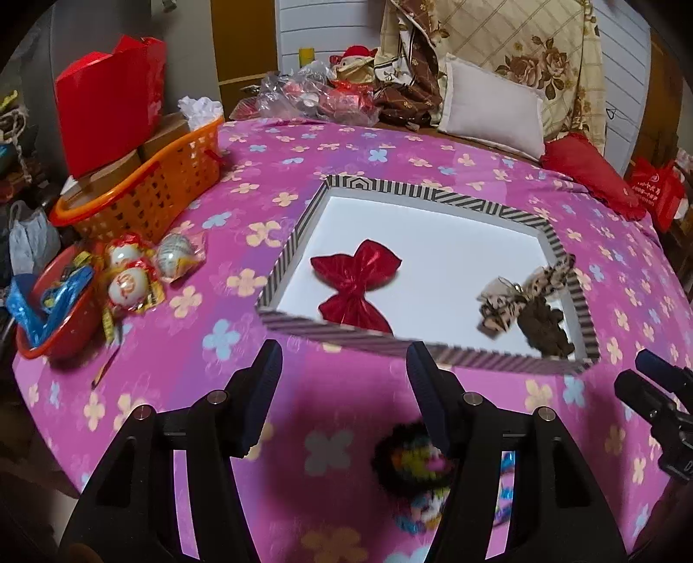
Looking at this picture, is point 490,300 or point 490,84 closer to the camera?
point 490,300

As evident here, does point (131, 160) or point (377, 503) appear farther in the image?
point (131, 160)

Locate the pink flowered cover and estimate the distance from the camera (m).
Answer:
(347, 143), 0.526 m

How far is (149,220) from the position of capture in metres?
0.29

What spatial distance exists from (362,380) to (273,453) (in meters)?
0.09

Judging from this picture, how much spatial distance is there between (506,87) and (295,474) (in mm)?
1166

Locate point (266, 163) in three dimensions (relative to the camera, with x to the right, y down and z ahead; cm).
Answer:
(-14.5, -22.7, 45.7)

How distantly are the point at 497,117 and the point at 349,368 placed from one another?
3.007 feet

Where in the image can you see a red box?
(109, 95)

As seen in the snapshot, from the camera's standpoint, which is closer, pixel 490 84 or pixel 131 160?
pixel 131 160

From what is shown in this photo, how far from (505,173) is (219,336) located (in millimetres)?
575

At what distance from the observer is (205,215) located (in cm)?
35.4

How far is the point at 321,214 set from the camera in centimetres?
33.2

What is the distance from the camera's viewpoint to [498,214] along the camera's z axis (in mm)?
316

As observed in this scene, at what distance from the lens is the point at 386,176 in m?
0.42

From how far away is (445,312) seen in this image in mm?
241

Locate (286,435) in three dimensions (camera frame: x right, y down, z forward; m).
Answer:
(-0.042, 0.112, 0.172)

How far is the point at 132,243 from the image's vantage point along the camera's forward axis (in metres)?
0.25

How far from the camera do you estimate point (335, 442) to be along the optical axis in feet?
0.56

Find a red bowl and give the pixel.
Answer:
(59, 329)
